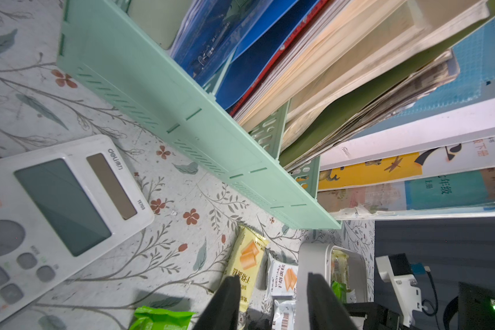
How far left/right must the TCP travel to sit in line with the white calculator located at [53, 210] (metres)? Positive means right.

-0.14

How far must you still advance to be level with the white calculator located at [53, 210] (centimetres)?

4

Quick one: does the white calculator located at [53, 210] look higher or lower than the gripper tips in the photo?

higher

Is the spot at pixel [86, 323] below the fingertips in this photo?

yes

